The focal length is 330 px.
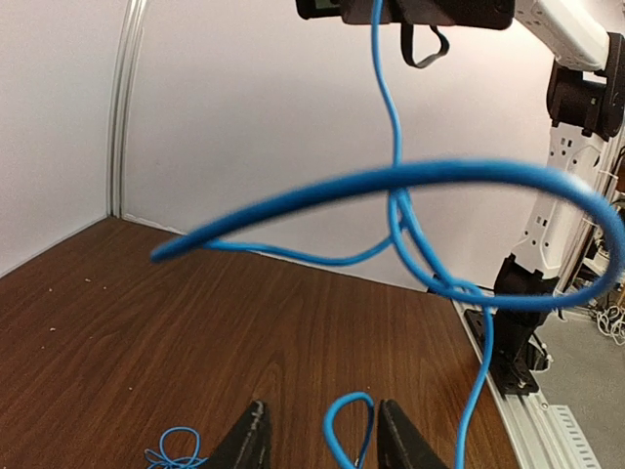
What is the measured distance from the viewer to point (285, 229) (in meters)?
0.625

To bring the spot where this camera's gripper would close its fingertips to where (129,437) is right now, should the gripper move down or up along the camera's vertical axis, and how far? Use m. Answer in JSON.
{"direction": "down", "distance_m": 0.111}

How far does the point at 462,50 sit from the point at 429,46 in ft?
0.206

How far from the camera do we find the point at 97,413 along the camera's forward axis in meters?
0.221

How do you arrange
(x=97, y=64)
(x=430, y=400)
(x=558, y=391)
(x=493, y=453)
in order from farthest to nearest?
(x=97, y=64)
(x=558, y=391)
(x=430, y=400)
(x=493, y=453)

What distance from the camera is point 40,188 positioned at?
16.09 inches

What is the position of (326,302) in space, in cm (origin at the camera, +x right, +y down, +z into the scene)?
(0.9, 8.7, 49.2)

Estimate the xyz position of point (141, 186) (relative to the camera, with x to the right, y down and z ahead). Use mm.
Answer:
(-384, -125, 625)

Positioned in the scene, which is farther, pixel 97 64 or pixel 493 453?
pixel 97 64

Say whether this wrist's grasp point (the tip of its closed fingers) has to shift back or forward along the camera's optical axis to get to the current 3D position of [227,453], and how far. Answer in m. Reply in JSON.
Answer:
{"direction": "back", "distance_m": 0.031}

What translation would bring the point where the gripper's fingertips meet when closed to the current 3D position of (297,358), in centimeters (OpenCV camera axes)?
(-2.8, 7.9, 27.2)

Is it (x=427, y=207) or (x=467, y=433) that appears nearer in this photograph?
(x=467, y=433)

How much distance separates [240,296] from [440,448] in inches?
12.76

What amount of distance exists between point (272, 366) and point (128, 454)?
0.182 meters

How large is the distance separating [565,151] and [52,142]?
75.6 cm

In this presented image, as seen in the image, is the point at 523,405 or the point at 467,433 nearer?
the point at 467,433

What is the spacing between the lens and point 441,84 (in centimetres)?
51.0

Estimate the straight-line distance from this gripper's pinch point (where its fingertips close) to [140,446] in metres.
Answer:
0.224

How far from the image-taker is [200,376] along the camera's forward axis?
11.95 inches

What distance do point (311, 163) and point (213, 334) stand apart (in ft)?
1.146

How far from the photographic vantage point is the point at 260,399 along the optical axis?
0.297 meters

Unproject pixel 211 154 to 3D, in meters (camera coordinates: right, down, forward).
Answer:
(-0.209, -0.171, 0.591)

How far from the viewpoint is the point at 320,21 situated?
0.488 meters

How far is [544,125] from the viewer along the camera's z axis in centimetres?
51.0

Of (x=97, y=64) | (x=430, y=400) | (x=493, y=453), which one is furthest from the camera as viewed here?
(x=97, y=64)

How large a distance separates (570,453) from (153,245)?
0.690 m

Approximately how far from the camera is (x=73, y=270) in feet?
1.302
